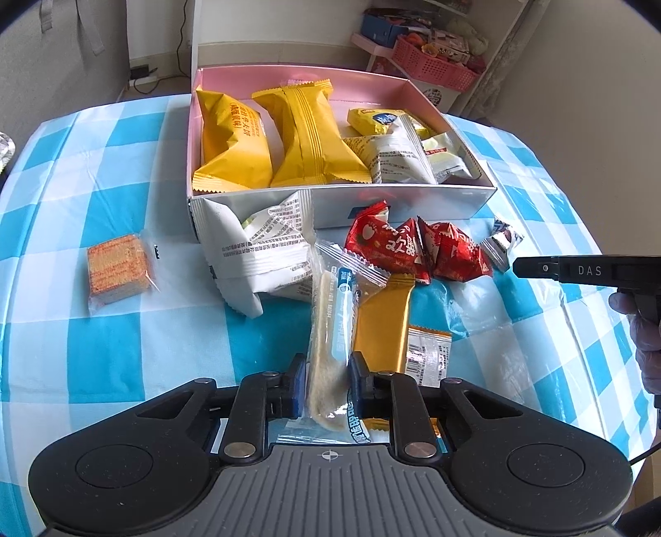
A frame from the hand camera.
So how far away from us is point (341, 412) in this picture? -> Point (341, 412) sits about 123 mm away.
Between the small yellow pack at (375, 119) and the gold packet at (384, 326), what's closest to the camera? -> Pretty sure it's the gold packet.
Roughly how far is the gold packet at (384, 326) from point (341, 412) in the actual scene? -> It's about 76 mm.
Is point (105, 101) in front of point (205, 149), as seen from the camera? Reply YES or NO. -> NO
